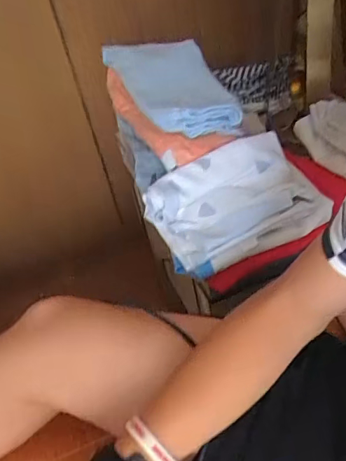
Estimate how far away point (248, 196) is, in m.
0.582
